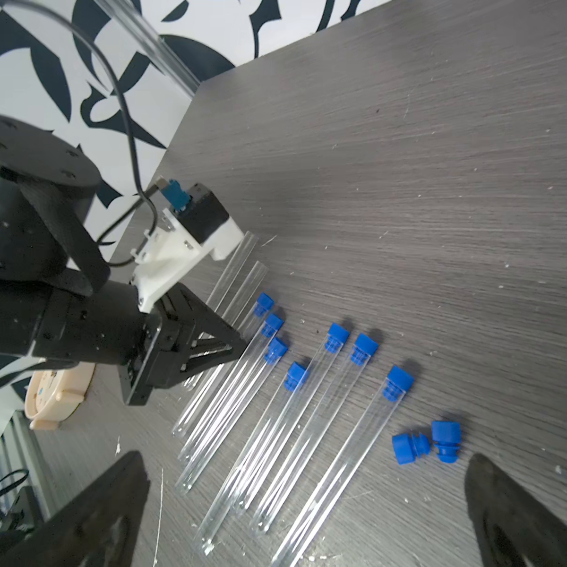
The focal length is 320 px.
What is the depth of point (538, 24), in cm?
27.1
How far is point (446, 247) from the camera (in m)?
0.242
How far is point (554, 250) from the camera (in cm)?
19.9
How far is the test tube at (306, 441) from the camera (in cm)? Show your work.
Physical size ≈ 16.7 cm
Edges: (253, 531), (369, 338)
Size in the image = √((369 − 253)² + (531 − 338)²) = 225 px
Distance = focal length × physical size ÷ size in the image = 320 × 16.7 ÷ 225 = 23.8 cm
